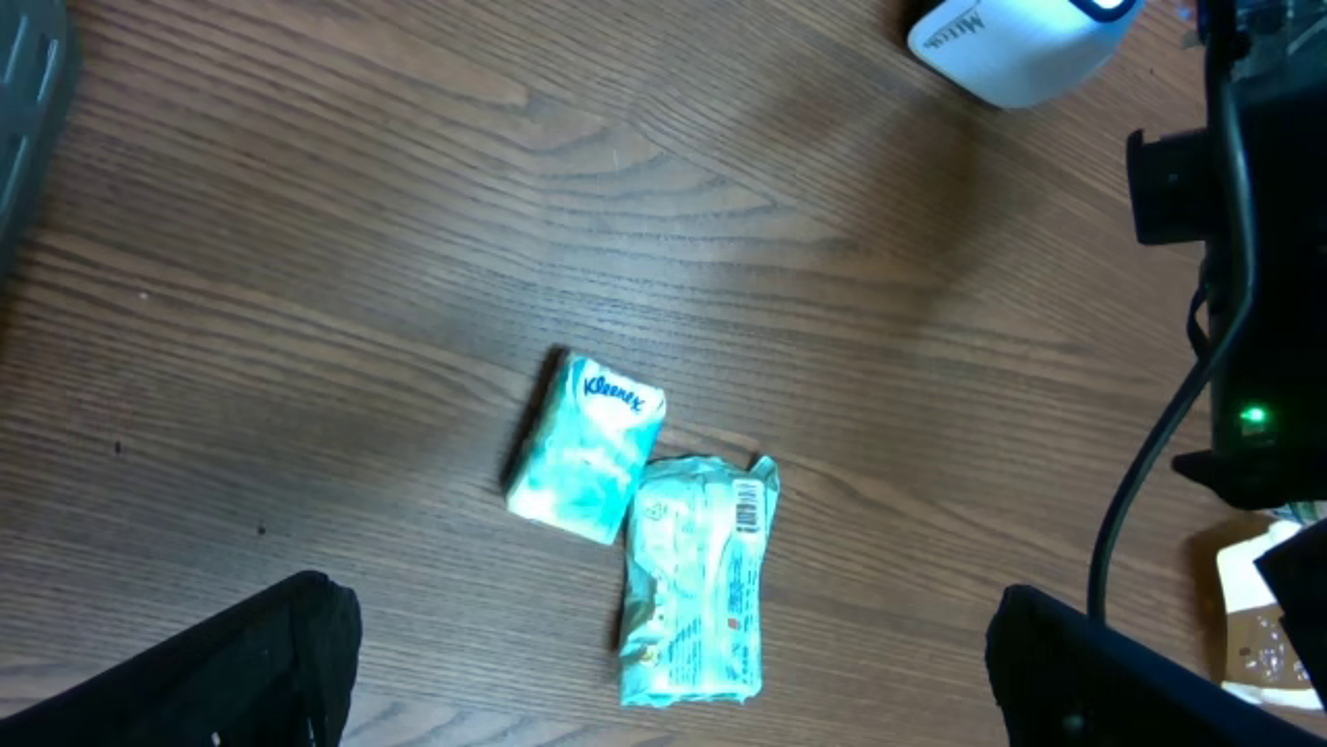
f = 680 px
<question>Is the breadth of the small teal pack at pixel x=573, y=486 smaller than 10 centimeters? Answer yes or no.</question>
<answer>yes</answer>
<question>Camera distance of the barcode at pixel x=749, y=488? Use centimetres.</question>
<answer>approximately 33.2 centimeters</answer>
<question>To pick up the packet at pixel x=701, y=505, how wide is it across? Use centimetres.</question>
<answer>approximately 6.3 centimeters</answer>
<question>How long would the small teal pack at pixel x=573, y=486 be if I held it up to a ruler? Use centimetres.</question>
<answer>approximately 7.2 centimeters</answer>
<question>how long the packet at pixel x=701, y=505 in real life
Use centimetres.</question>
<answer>approximately 11.5 centimeters</answer>
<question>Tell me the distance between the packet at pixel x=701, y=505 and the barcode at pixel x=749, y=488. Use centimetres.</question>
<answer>approximately 2.7 centimeters</answer>
